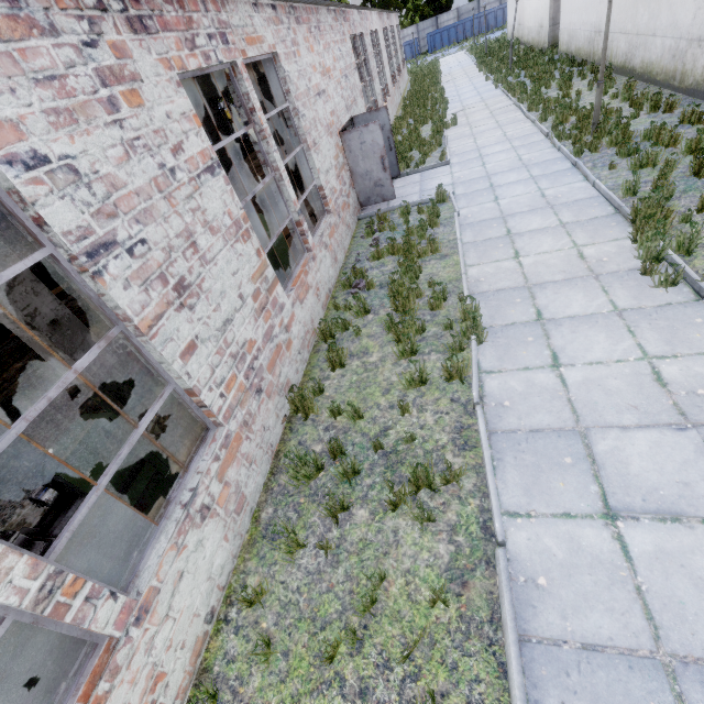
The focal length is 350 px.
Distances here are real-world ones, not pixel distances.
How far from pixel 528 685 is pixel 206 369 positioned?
3999mm

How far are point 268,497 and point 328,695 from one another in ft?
6.81

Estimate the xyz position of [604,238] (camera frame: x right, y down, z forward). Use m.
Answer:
(4.67, -2.10, 6.51)

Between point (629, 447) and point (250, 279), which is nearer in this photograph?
point (629, 447)

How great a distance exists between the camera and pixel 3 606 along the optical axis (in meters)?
2.20

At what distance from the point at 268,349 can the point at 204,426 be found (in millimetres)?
1481

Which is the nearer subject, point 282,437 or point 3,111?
point 3,111

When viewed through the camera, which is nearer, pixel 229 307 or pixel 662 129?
pixel 229 307

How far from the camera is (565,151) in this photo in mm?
9664

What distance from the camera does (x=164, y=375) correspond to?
355 cm

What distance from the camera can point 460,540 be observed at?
3.54 metres

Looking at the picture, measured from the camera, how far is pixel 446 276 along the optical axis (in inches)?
281

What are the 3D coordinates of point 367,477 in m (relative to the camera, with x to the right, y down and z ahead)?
(0.20, 1.56, 4.35)

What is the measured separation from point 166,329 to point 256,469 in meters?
2.18

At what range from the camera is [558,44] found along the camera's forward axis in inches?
885

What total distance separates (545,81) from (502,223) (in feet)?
45.4

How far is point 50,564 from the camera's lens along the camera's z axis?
7.73ft

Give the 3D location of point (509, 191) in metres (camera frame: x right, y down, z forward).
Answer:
(4.11, -4.16, 9.16)

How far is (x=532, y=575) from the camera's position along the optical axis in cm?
316

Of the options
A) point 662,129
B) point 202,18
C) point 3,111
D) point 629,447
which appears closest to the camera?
point 3,111

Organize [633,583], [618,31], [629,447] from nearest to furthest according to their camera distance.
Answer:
[633,583]
[629,447]
[618,31]

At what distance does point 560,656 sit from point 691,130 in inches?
469

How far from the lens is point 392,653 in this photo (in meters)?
3.05
